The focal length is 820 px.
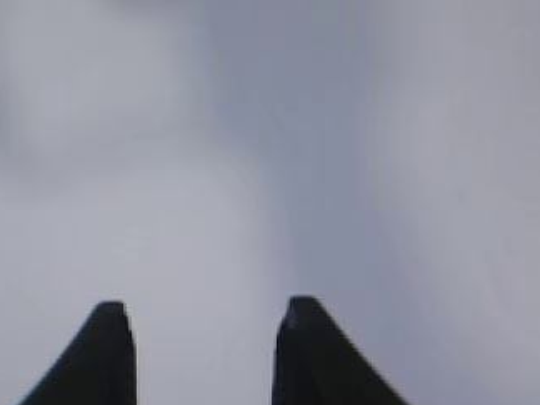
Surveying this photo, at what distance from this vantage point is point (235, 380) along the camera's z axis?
32.3cm

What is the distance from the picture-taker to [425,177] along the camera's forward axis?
0.311 metres

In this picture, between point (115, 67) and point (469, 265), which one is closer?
point (115, 67)

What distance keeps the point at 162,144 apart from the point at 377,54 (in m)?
0.085

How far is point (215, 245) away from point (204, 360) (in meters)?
0.046

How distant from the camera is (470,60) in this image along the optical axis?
11.90 inches

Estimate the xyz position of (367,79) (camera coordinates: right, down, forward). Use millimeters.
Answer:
(35, -45, 300)

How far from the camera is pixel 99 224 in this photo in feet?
0.989

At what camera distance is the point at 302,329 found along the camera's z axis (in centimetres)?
10.7

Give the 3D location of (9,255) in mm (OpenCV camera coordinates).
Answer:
(-97, 20, 300)

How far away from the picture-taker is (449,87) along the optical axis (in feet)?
0.996

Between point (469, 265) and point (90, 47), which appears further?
point (469, 265)

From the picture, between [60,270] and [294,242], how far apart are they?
88 millimetres

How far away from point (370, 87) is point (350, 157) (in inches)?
1.06

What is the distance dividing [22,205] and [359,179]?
0.125 metres

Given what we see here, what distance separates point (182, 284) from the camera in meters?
0.311

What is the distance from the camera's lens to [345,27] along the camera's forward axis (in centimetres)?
29.4

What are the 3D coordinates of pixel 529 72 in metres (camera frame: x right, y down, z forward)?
(0.094, -0.048, 0.306)

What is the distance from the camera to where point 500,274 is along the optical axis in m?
0.324
